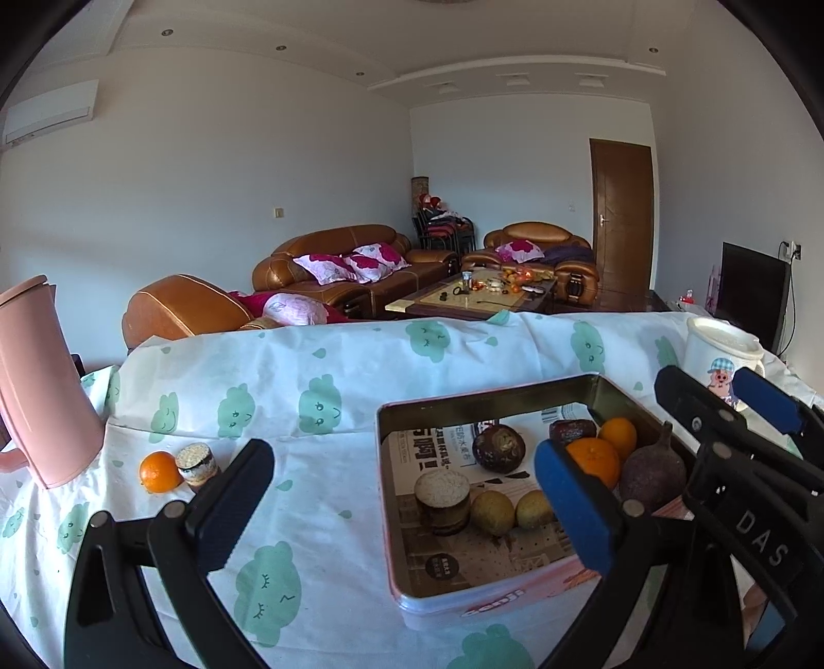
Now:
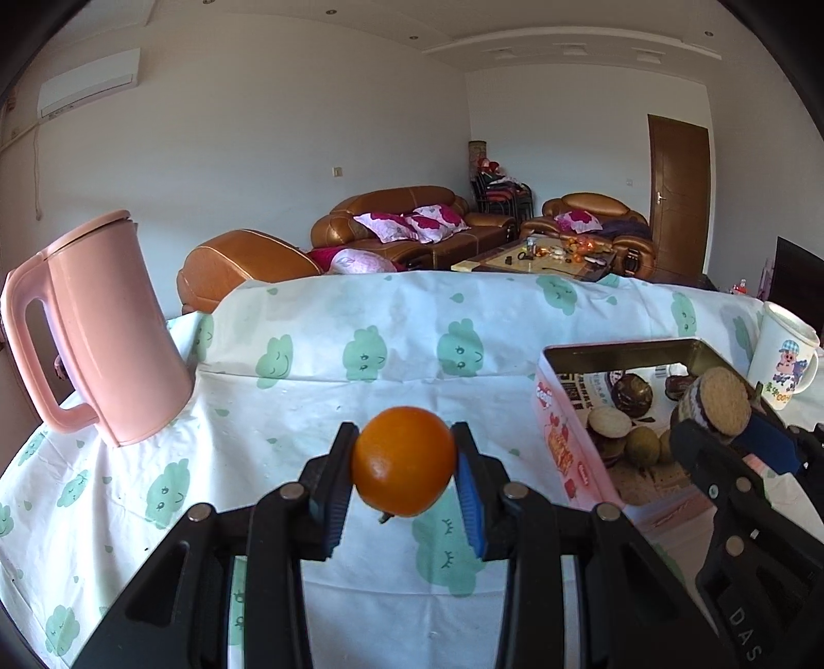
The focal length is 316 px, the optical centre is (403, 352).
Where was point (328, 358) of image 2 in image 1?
[205, 415]
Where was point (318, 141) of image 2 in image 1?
[260, 181]
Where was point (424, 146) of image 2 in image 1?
[366, 185]
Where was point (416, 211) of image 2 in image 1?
[356, 251]
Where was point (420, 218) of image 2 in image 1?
[359, 258]
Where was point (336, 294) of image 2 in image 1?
[214, 353]
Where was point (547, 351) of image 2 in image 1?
[384, 410]
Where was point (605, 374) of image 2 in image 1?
[472, 426]
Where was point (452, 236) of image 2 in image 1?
[391, 274]
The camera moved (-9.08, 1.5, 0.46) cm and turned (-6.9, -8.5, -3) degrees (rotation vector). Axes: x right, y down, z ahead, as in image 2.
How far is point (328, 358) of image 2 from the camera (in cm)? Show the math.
Same point in image 1: (205, 415)
Lens distortion: too large to triangulate
Depth by eye ~ 30.7 cm
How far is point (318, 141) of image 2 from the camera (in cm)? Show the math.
Same point in image 1: (260, 181)
Lens distortion: too large to triangulate
Depth by eye ~ 221.7 cm
